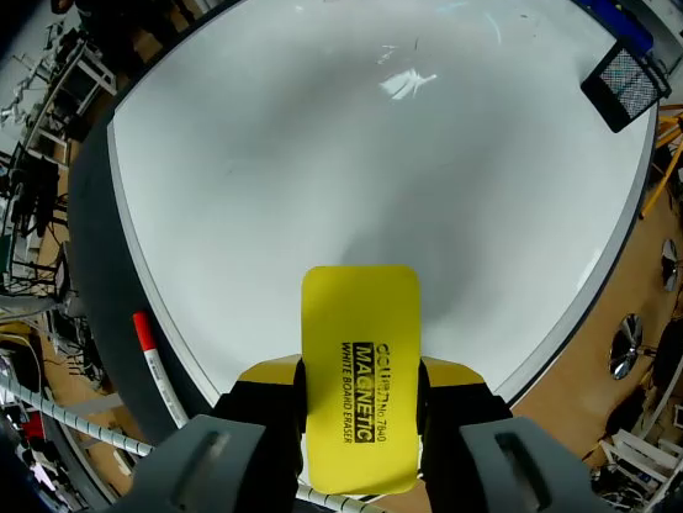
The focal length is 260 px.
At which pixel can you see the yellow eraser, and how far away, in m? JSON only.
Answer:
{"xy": [360, 371], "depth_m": 0.091}

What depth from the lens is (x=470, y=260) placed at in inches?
6.15

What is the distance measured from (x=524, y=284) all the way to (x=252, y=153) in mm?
228

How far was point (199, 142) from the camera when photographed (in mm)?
201

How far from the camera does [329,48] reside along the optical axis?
0.194 m

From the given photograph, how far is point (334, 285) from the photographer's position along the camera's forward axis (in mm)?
101

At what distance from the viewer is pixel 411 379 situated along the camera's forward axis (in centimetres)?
8.9

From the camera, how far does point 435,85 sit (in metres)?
0.173

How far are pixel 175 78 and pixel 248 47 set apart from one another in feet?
0.371

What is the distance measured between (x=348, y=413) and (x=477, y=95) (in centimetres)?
24.0

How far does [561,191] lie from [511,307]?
0.106 m

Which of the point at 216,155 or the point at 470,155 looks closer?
the point at 470,155

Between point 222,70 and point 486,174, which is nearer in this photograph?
point 486,174

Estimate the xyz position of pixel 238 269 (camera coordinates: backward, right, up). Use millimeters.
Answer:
(-179, -75, -10)

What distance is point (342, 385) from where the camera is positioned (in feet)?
0.297

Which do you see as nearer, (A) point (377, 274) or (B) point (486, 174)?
(A) point (377, 274)

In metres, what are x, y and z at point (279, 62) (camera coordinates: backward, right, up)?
(-0.200, -0.066, 0.191)

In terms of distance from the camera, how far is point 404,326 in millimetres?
94
